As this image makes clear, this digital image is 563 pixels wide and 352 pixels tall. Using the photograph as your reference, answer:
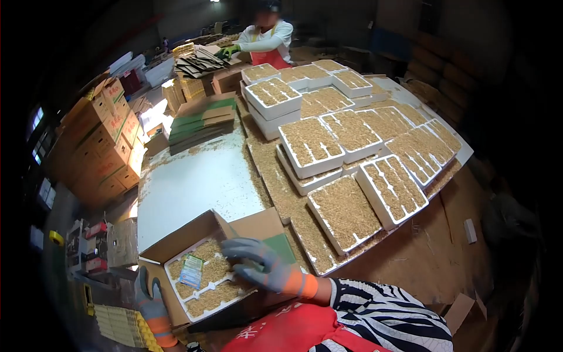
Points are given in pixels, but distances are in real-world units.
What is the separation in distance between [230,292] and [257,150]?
0.659 metres

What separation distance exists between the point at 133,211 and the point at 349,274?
253.9 cm

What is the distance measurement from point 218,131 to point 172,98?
3383 millimetres

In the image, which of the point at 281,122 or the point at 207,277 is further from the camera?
the point at 281,122

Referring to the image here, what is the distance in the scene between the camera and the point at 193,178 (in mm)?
860

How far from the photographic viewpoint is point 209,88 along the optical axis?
9.785ft

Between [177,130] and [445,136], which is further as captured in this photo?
[177,130]

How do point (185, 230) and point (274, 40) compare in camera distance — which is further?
point (274, 40)

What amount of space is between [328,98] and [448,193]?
84.29 inches

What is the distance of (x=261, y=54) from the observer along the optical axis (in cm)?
112.7

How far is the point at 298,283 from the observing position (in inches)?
11.50

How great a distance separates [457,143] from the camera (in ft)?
2.383

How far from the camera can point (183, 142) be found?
949 mm

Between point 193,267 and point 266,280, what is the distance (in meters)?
0.246

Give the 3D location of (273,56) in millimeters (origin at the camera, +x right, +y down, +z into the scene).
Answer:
(-199, -962, 1148)

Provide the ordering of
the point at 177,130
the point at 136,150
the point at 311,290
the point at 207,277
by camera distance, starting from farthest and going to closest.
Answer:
the point at 136,150, the point at 177,130, the point at 207,277, the point at 311,290

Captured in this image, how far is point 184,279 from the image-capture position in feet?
1.130

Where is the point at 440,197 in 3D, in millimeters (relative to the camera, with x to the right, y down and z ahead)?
(1869, 220, 1844)

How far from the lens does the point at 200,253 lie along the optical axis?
39.3 cm

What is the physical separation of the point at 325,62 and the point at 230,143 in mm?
986

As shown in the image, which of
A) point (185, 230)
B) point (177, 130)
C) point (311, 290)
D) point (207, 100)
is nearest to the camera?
point (311, 290)

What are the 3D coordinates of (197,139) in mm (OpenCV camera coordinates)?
(-624, -254, 966)

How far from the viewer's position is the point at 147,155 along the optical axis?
97.1 cm
